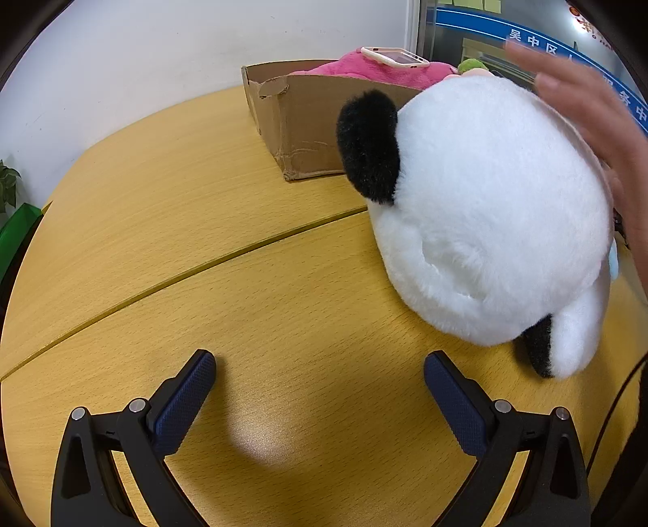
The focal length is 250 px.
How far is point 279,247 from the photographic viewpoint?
6.52 inches

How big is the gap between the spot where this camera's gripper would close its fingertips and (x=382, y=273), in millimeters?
60

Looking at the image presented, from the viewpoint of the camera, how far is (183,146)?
286 mm

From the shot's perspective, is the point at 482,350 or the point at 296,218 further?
the point at 296,218

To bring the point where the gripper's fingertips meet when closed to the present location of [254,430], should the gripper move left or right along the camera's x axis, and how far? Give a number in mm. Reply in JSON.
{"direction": "left", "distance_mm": 30}

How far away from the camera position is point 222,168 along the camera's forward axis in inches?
9.16

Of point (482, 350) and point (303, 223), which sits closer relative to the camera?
point (482, 350)

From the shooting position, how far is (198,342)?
124 mm

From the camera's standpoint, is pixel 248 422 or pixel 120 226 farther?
pixel 120 226

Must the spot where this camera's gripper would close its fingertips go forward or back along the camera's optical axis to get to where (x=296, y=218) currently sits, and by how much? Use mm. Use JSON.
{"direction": "forward", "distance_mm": 52}

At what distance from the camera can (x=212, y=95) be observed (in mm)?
553

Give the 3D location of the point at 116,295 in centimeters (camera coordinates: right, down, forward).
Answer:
(-15.3, 1.0, 14.1)

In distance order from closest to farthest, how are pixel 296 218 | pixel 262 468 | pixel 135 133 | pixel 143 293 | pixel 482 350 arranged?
pixel 262 468, pixel 482 350, pixel 143 293, pixel 296 218, pixel 135 133

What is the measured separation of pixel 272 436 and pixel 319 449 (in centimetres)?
2.2

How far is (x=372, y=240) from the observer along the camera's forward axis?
170 mm

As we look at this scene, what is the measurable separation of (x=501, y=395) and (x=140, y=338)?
0.718 ft

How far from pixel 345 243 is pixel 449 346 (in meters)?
0.09

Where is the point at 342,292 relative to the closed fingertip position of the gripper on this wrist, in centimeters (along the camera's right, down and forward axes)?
(1.3, -2.9, 1.5)

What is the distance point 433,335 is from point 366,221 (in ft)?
0.32

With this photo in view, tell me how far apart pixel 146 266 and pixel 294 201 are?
0.13 m

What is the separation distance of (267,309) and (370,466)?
0.10 metres

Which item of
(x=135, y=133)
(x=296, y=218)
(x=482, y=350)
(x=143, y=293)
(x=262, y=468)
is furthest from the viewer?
(x=135, y=133)

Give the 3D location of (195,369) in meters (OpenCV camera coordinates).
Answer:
(-0.053, 0.037, 0.091)

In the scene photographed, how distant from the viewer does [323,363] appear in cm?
11.9

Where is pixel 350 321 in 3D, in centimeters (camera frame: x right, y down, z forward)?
(1.6, 2.2, 13.3)

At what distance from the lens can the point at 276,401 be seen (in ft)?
0.35

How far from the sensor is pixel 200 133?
0.31m
